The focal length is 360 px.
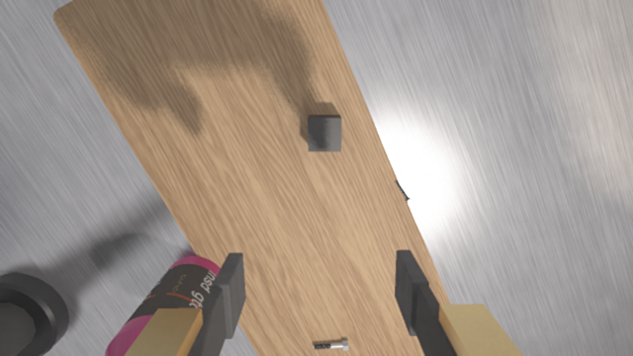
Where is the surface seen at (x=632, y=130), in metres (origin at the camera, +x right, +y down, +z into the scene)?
(0.274, -0.042, 0.314)

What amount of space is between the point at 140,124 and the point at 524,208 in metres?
0.356

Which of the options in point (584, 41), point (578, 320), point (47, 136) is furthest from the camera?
point (578, 320)

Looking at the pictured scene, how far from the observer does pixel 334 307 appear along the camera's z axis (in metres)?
0.366

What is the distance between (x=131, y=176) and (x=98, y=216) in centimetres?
5.4

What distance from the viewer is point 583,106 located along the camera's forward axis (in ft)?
1.015

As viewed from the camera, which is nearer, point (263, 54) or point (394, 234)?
point (263, 54)

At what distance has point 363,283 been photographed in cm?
35.8

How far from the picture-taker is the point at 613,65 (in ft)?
0.985

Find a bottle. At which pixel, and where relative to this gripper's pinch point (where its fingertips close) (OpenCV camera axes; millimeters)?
[168, 293], offset (-121, 46, 115)

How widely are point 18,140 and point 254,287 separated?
25.3cm

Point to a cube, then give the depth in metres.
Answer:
[324,133], 0.291 metres

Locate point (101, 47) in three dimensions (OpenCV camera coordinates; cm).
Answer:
(-17.9, -10.8, 30.2)

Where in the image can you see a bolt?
[405,194]

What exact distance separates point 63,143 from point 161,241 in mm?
123

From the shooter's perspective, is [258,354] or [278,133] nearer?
[278,133]

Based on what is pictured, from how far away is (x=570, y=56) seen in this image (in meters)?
0.299

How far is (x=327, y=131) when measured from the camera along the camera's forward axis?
290 millimetres

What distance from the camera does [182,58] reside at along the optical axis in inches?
11.93

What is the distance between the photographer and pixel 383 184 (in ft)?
1.083
